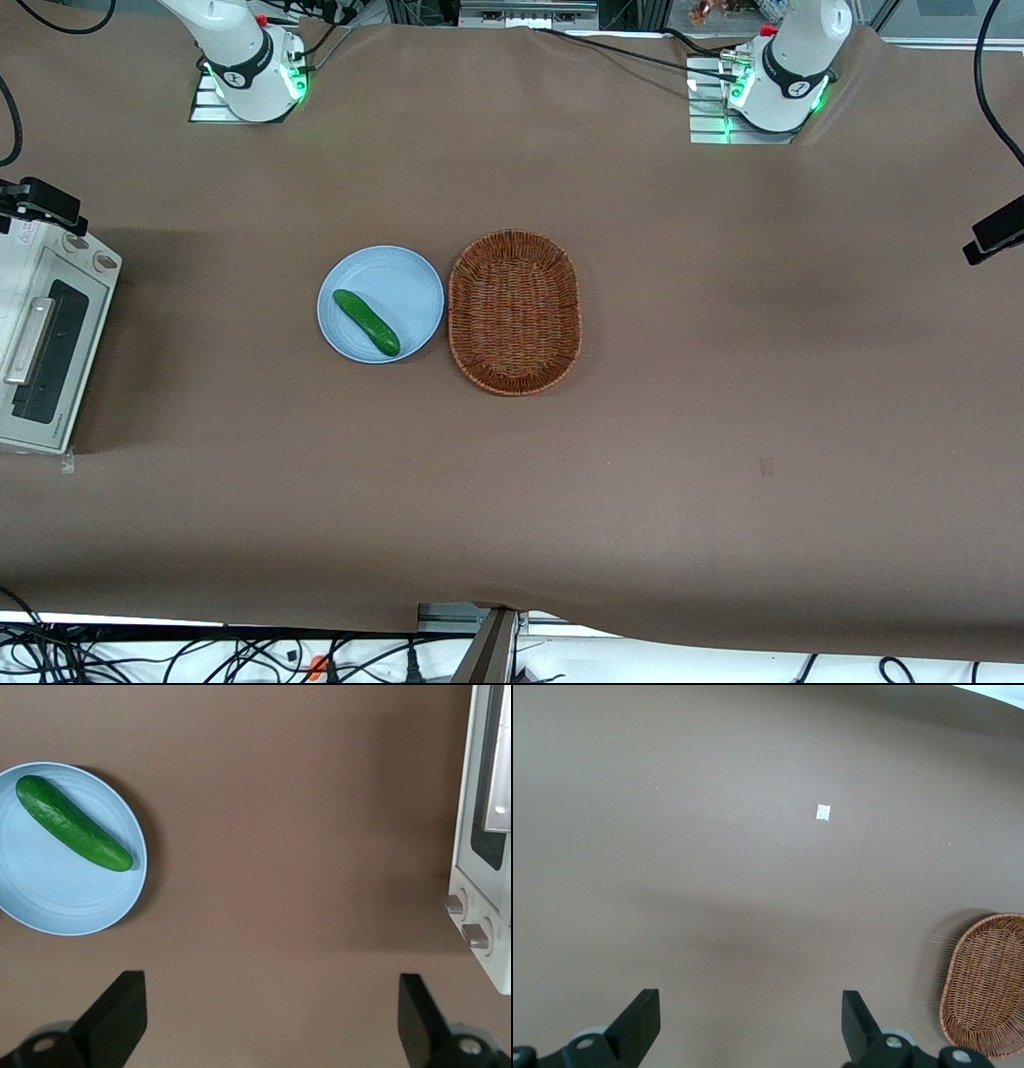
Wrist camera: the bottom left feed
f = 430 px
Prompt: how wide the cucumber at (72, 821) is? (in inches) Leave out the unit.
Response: 1.7

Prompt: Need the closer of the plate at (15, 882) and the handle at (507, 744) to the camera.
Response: handle

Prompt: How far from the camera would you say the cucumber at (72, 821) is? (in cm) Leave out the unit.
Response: 51.1

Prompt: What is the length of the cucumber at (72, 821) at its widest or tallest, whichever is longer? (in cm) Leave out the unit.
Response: 16.0

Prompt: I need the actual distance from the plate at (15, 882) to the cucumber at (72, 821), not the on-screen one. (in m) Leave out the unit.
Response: 0.138

